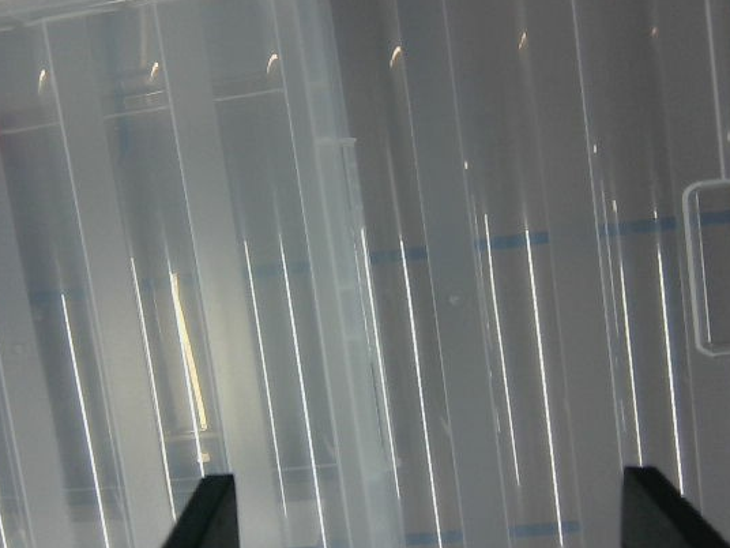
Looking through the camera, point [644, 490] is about 13 cm away.
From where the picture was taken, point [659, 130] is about 31 cm away.
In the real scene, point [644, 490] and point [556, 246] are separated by 20 cm, point to point.
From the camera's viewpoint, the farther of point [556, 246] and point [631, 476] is point [556, 246].
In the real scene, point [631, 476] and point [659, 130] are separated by 22 cm, point to point.
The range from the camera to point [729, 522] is 33 cm.
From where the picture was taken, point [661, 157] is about 31 cm away.
